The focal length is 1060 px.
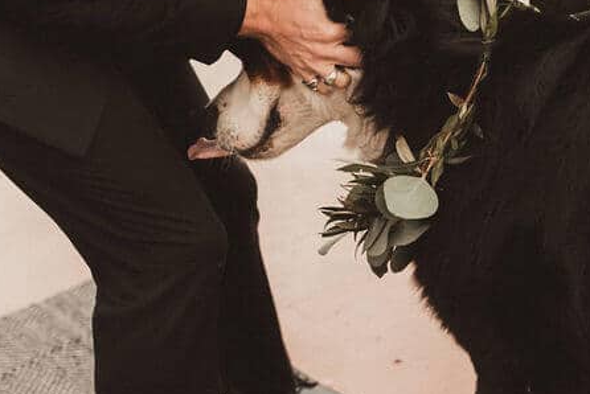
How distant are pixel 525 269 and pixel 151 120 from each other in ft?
2.28

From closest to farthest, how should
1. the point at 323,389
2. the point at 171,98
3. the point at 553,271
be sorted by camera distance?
the point at 553,271
the point at 171,98
the point at 323,389

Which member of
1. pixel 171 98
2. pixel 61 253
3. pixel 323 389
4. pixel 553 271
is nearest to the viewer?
pixel 553 271

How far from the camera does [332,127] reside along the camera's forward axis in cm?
431

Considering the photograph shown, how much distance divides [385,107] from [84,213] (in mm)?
560

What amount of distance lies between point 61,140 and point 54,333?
152 centimetres

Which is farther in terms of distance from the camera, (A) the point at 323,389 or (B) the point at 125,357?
(A) the point at 323,389

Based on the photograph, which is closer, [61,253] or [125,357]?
[125,357]

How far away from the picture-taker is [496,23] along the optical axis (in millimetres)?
1779

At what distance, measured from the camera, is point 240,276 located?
2.42m

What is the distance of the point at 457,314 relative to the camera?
193cm

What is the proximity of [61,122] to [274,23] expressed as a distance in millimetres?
391

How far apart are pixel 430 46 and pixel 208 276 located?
560 mm

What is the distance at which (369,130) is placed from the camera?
6.55ft

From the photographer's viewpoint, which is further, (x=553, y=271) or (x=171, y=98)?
(x=171, y=98)

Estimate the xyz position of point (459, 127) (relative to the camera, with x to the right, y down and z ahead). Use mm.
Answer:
(287, -121, 1823)

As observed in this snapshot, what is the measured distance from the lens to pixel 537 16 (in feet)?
5.95

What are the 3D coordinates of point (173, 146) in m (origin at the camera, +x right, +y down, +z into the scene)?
(-0.22, -0.10, 1.98)

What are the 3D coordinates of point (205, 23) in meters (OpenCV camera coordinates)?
(-0.14, -0.28, 1.69)

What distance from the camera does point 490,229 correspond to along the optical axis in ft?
6.06

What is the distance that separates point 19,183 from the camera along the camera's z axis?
1902 mm

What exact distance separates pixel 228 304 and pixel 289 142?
1.57ft

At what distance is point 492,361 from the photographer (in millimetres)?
1884
